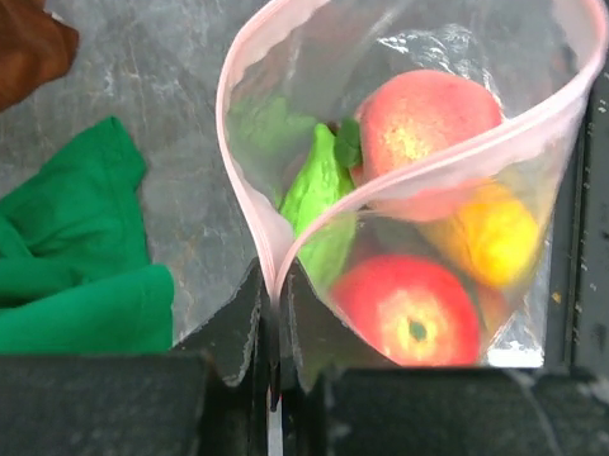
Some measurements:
**How far away does the surface at (185, 89) sit from the point where this was shot? Answer in m. A rough figure will do.**
0.45 metres

**Is the distance from the camera to the surface at (170, 84) smaller than the distance from the camera to the surface at (14, 283)? Return a boolean.**
False

**Could you estimate how far the surface at (78, 229) is from the camera? Answer in m. A rough figure will do.**
0.45 metres

**Based on this photo, what's the distance between the surface at (608, 9) and the surface at (170, 84)? Answer in m. A rough figure will do.**
0.37 metres

